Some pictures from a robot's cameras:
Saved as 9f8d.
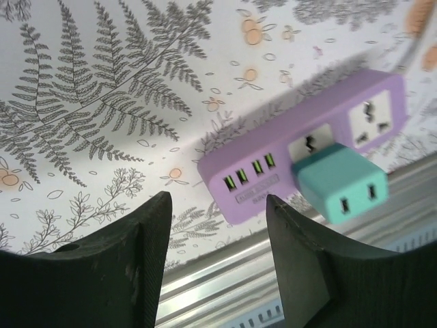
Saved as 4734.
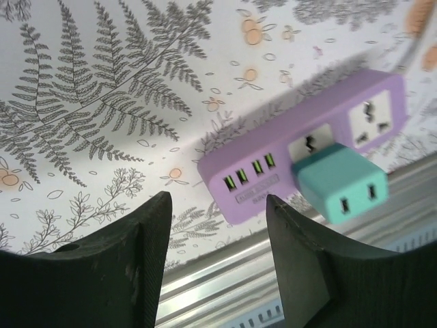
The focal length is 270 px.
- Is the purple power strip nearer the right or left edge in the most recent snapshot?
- right
